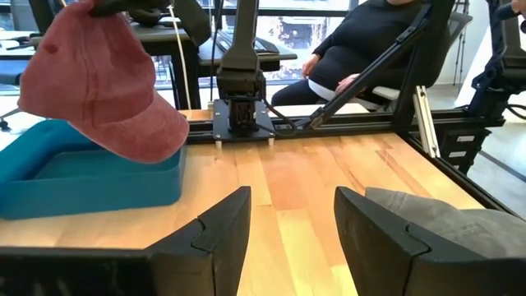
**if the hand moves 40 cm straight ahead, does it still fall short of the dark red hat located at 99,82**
no

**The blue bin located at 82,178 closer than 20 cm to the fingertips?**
no

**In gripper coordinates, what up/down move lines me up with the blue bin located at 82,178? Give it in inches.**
down: 3.6

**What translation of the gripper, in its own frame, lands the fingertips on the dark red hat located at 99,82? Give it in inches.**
left: 7.9 / up: 1.0 / forward: 8.4

